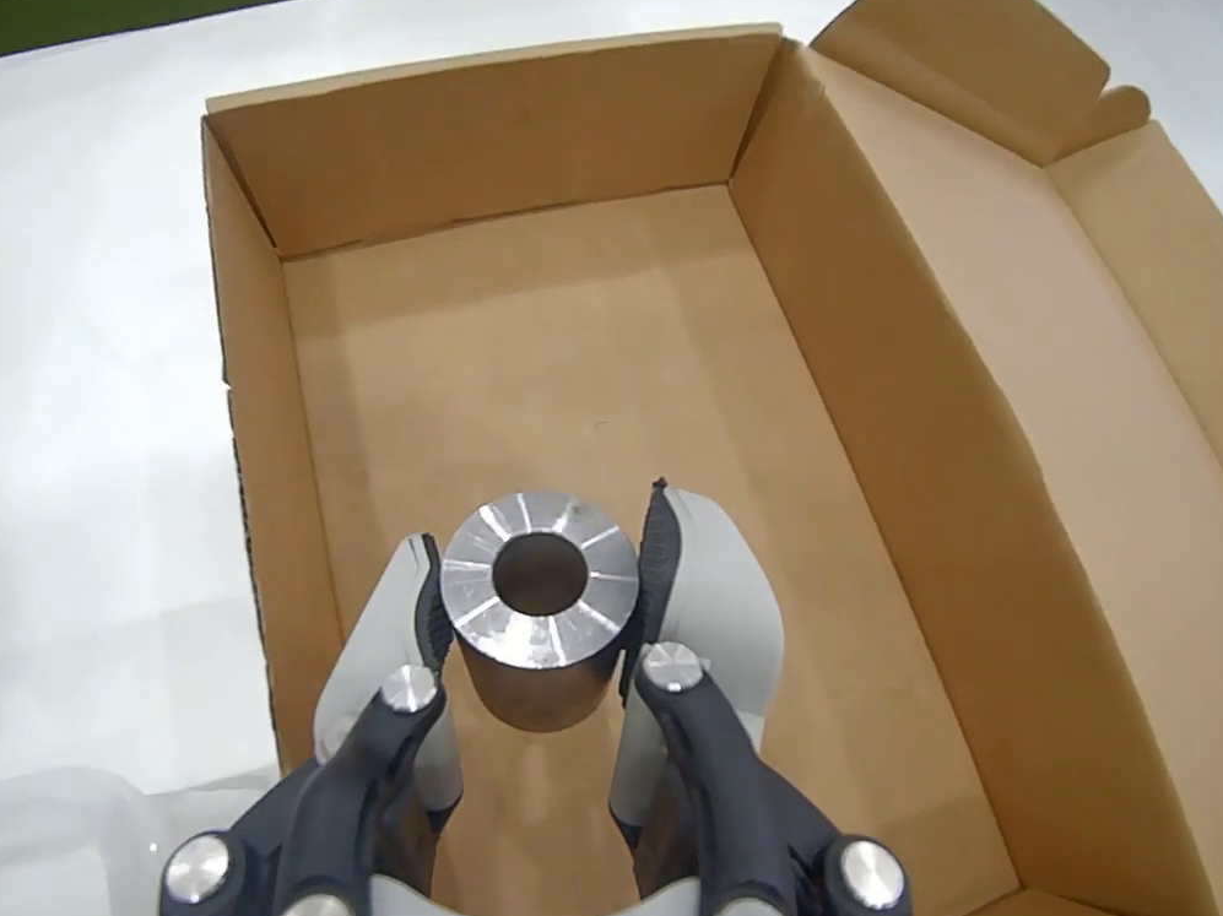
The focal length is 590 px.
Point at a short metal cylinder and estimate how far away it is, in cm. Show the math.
Location: (535, 662)
Endpoints: (458, 640), (638, 575)
Apparent span = √((638 - 458)² + (640 - 575)²) = 191 px
Physical span ≈ 3.5 cm
Depth = focal length × physical span / apparent span = 590 × 3.5 / 191 = 10.8 cm
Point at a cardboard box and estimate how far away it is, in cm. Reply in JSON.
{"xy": [845, 290], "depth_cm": 21.1}
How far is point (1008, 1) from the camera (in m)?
0.206
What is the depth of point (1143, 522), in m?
0.171
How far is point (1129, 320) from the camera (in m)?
0.264
